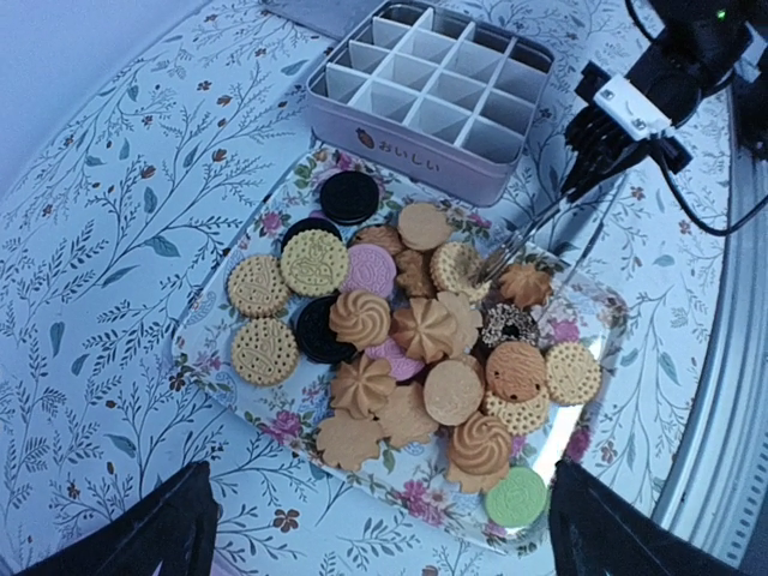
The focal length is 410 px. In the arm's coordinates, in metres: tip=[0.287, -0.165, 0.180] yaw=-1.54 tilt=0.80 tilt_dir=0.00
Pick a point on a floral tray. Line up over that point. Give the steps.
Floral tray: pixel (406, 479)
Where the gripper would land: (374, 455)
Error right in the picture ≈ 0.021 m
Error up in the picture ≈ -0.018 m
Picture right, in the arm's axes = (cos(yaw), sin(yaw)) = (cos(-1.54), sin(-1.54)) = (0.031, -1.000)
Picture up, in the arm's axes = (-sin(yaw), cos(yaw)) = (1.000, 0.031)
Move = error right × picture right + error up × picture up = 0.021 × (0.031, -1.000) + (-0.018) × (1.000, 0.031) = (-0.017, -0.022) m
Target = tip + move = (0.287, -0.165) + (-0.017, -0.022) = (0.270, -0.187) m
Length of the move = √((-0.017)² + (-0.022)²) = 0.028 m
Lined up to begin with (within 0.02 m)? 0.028 ≥ 0.02, so no
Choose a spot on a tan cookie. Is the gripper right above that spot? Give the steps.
Tan cookie: pixel (574, 377)
Where the gripper would land: (374, 455)
Error right in the picture ≈ 0.142 m
Error up in the picture ≈ 0.046 m
Picture right, in the arm's axes = (cos(yaw), sin(yaw)) = (cos(-1.54), sin(-1.54)) = (0.031, -1.000)
Picture up, in the arm's axes = (-sin(yaw), cos(yaw)) = (1.000, 0.031)
Move = error right × picture right + error up × picture up = 0.142 × (0.031, -1.000) + 0.046 × (1.000, 0.031) = (0.050, -0.141) m
Target = tip + move = (0.287, -0.165) + (0.050, -0.141) = (0.337, -0.306) m
Length of the move = √(0.050² + (-0.141)²) = 0.150 m
Lined up (within 0.02 m)? 0.150 ≥ 0.02, so no
